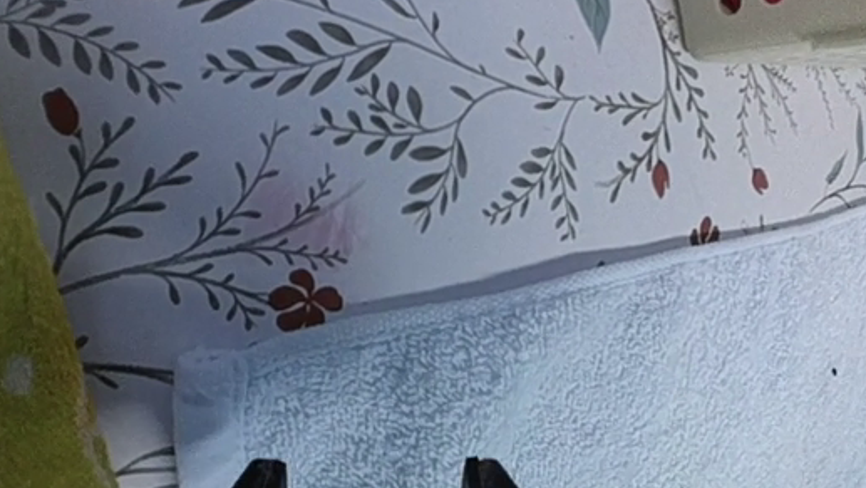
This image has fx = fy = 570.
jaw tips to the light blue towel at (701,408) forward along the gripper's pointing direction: 0.056 m.
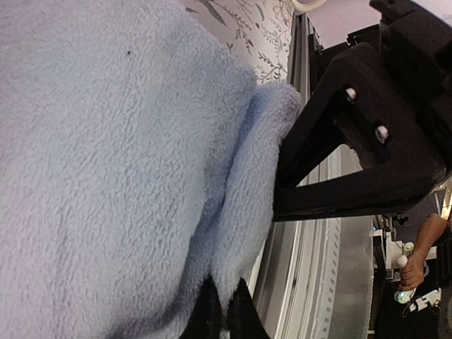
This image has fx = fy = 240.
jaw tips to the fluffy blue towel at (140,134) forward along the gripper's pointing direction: 0.014 m.
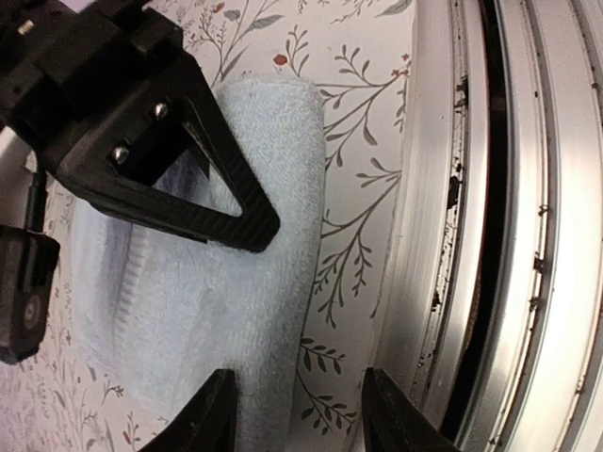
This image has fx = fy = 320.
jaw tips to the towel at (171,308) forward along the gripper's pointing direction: 0.055 m.
